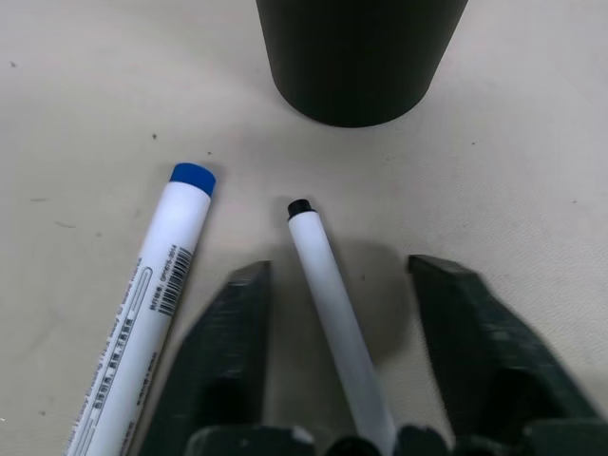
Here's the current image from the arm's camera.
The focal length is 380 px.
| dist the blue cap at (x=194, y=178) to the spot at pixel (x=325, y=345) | 6.4 centimetres. |
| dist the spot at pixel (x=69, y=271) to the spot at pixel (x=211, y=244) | 4.4 centimetres. |
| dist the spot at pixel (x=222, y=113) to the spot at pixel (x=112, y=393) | 9.7 centimetres. |
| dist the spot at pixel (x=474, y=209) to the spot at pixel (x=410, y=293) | 3.6 centimetres. |
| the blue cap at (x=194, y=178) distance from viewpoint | 11.7 centimetres. |
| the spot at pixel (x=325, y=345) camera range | 10.4 centimetres. |
